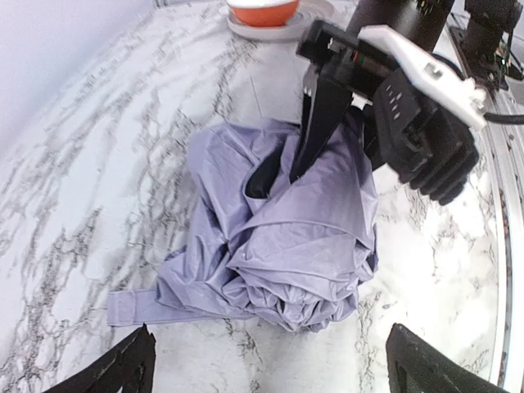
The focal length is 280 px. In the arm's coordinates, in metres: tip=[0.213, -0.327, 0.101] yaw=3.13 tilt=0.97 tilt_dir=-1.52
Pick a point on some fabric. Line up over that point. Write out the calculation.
Fabric: pixel (286, 257)
Where the gripper would land: (283, 347)
Error right in the image ≈ 0.007 m
Error up in the image ≈ 0.041 m
Image right, in the arm's axes = (cos(yaw), sin(yaw)) = (cos(3.13), sin(3.13)) = (-1.000, 0.012)
Image up, in the arm's axes = (-sin(yaw), cos(yaw)) = (-0.012, -1.000)
Move = error right × image right + error up × image up = 0.007 × (-1.000, 0.012) + 0.041 × (-0.012, -1.000) = (-0.007, -0.041) m
Target = tip + move = (0.213, -0.327) + (-0.007, -0.041) = (0.206, -0.368) m
Distance to move = √((-0.007)² + (-0.041)²) = 0.042 m
Lined up before the move (within 0.02 m)? 0.042 ≥ 0.02, so no
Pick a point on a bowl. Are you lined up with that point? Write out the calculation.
Bowl: pixel (254, 12)
Where the gripper would land: (283, 347)
Error right in the image ≈ -0.021 m
Error up in the image ≈ 0.406 m
Image right, in the arm's axes = (cos(yaw), sin(yaw)) = (cos(3.13), sin(3.13)) = (-1.000, 0.012)
Image up, in the arm's axes = (-sin(yaw), cos(yaw)) = (-0.012, -1.000)
Move = error right × image right + error up × image up = -0.021 × (-1.000, 0.012) + 0.406 × (-0.012, -1.000) = (0.016, -0.406) m
Target = tip + move = (0.213, -0.327) + (0.016, -0.406) = (0.229, -0.733) m
Distance to move = √(0.016² + (-0.406)²) = 0.406 m
Lined up (within 0.02 m)? 0.406 ≥ 0.02, so no
